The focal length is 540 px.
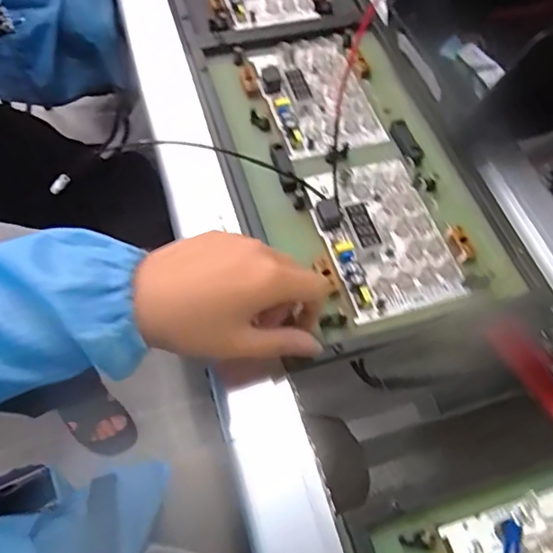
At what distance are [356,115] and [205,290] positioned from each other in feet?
0.835

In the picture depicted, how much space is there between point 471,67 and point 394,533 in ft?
1.351

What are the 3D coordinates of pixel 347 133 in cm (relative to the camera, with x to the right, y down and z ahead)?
(6.1, -12.4, 46.5)

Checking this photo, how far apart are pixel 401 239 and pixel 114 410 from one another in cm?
81.8

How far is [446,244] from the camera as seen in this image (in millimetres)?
393

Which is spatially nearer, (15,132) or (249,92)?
(249,92)

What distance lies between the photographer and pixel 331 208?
41.0cm

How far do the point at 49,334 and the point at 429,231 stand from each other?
0.274 metres

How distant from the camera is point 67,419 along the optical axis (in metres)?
1.025

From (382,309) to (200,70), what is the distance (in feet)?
0.922

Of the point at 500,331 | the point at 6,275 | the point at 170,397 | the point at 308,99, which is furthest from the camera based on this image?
the point at 170,397

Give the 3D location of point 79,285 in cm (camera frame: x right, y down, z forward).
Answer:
(-10.3, 0.5, 28.1)

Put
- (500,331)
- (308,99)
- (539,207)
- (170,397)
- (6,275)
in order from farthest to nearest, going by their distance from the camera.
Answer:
1. (170,397)
2. (500,331)
3. (308,99)
4. (539,207)
5. (6,275)

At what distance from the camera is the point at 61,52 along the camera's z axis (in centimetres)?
92.7

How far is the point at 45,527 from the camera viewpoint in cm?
45.5

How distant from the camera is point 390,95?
49.3cm

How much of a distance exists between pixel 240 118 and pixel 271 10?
0.165 m

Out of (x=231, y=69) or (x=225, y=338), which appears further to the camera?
(x=231, y=69)

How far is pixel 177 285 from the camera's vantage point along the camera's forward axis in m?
0.300

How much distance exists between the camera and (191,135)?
1.098 m

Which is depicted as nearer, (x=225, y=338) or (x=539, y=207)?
(x=225, y=338)

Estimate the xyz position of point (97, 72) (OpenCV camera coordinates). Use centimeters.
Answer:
(-32.3, -36.9, 97.2)

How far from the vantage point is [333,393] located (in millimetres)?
779
